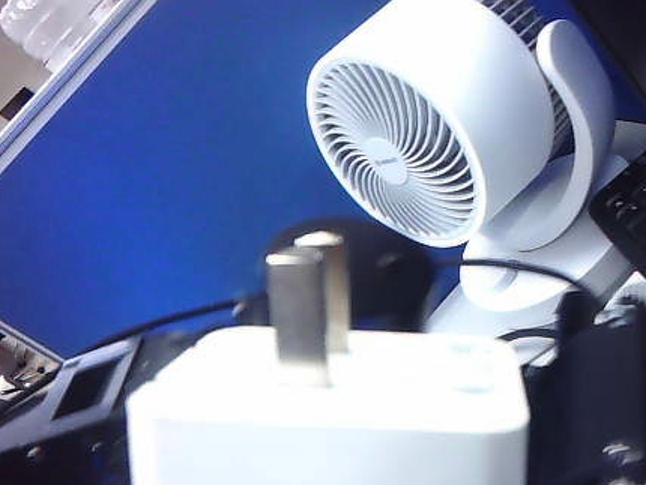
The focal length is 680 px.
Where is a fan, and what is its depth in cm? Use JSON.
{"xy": [449, 105], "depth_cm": 47.7}
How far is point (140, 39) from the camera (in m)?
0.585
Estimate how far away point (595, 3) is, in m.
0.323
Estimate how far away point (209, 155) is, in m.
0.638
